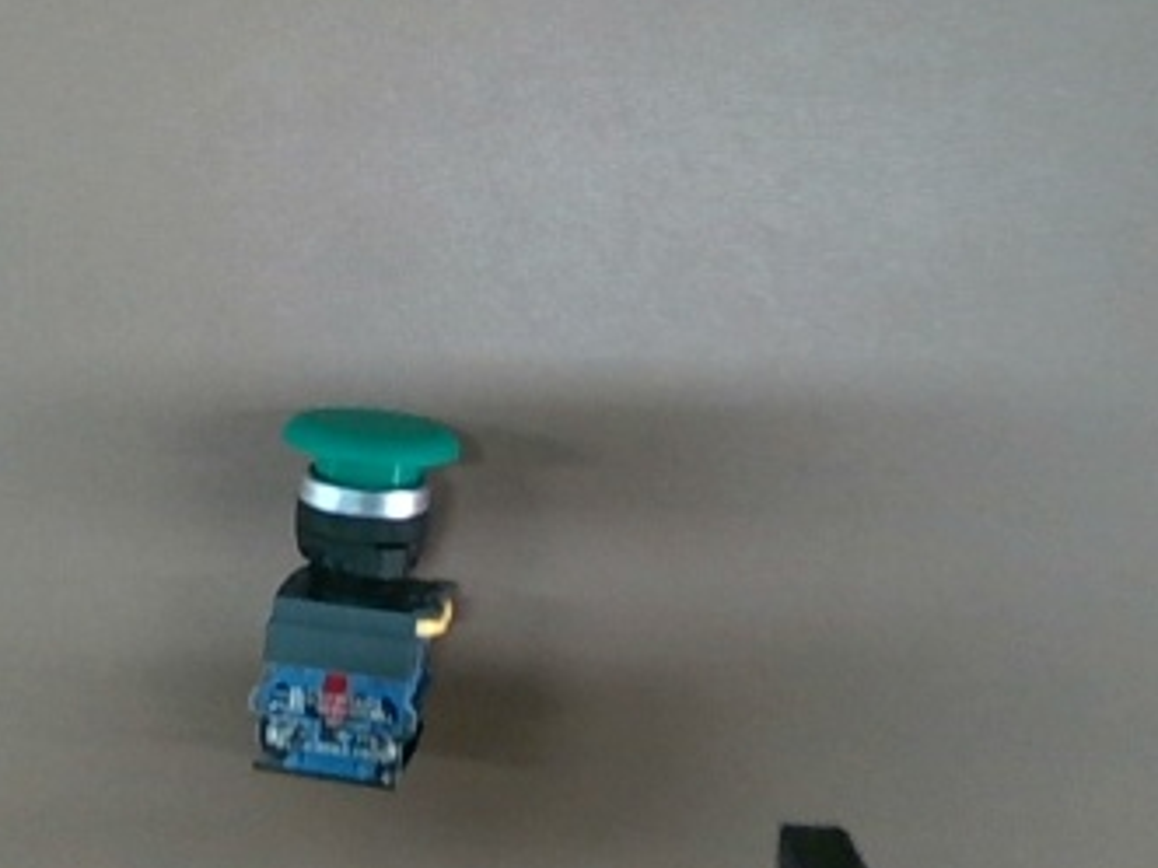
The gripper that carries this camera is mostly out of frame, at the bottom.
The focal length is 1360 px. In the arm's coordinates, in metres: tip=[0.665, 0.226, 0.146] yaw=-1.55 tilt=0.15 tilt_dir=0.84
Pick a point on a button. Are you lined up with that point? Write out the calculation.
Button: pixel (365, 586)
Spot straight below the gripper: (500, 607)
Offset right in the picture ≈ -0.028 m
Offset up in the picture ≈ 0.009 m
Picture right, in the arm's axes = (cos(yaw), sin(yaw)) = (cos(-1.55), sin(-1.55)) = (0.021, -1.000)
Picture up, in the arm's axes = (-sin(yaw), cos(yaw)) = (1.000, 0.021)
Move = offset right · picture right + offset up · picture up = -0.028 · (0.021, -1.000) + 0.009 · (1.000, 0.021) = (0.008, 0.028) m
New position = tip + move = (0.665, 0.226) + (0.008, 0.028) = (0.673, 0.254) m
Distance to move = √(0.008² + 0.028²) = 0.029 m
Lined up (within 0.02 m)? 0.029 ≥ 0.02, so no
